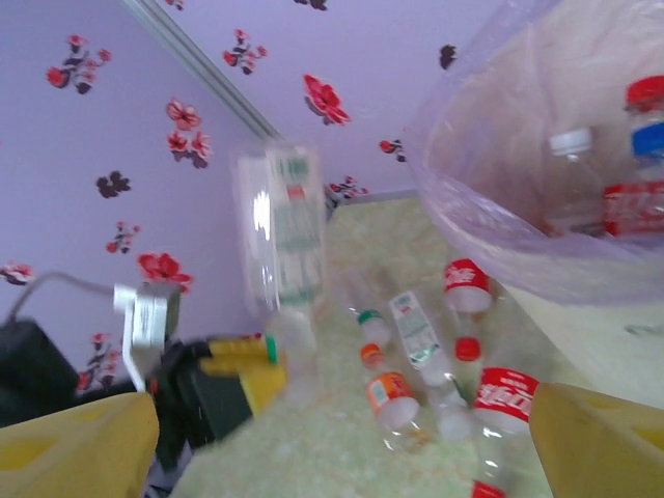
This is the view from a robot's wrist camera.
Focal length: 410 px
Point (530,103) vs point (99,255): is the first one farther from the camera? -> no
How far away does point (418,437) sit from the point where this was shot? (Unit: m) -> 0.493 m
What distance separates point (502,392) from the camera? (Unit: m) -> 0.401 m
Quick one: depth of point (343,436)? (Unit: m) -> 0.565 m
